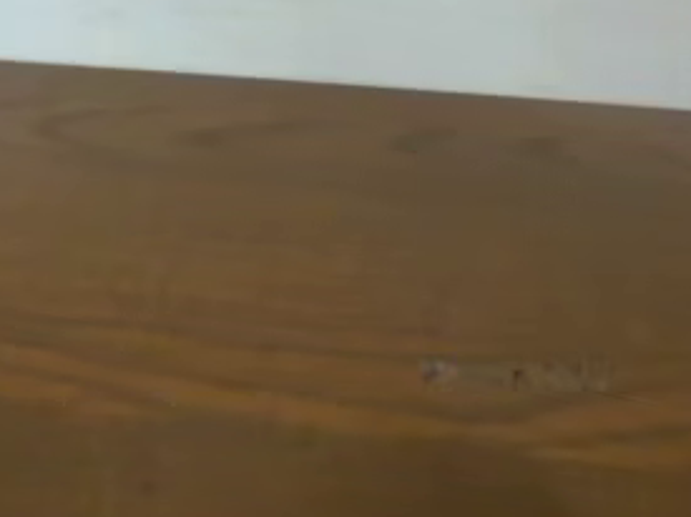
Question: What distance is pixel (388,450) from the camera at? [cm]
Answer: It's 32.6 cm away.

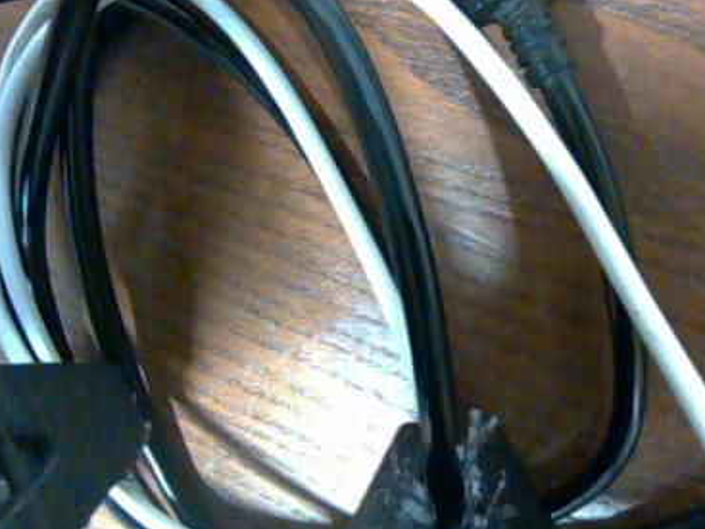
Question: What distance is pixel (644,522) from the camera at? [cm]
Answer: It's 8.6 cm away.

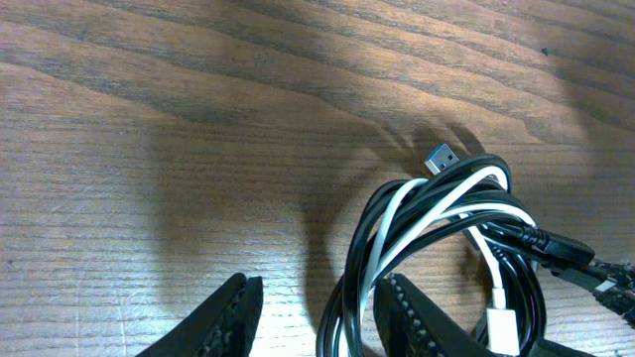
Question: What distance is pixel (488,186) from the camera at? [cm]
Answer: It's 13.2 cm away.

